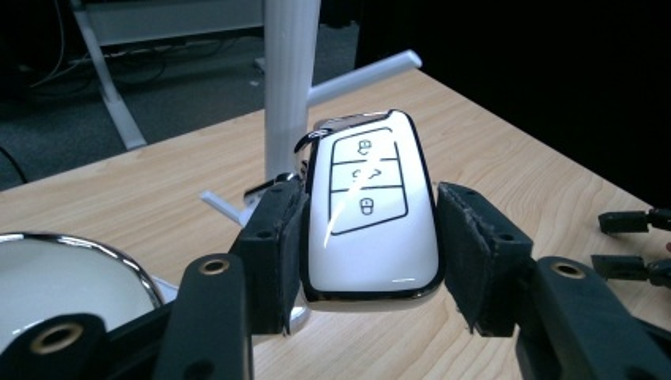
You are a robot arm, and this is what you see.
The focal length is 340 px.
Give a pixel on a white dish, and its distance along the optical axis in centimetres.
(64, 277), 20cm
How far do you reckon the surface at (652, 300) is from the surface at (466, 274)? A rough figure will do.
The distance is about 38cm.
Find the white car key. Give the pixel, then the depth in centimetres.
(372, 214), 9cm
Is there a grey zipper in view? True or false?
false
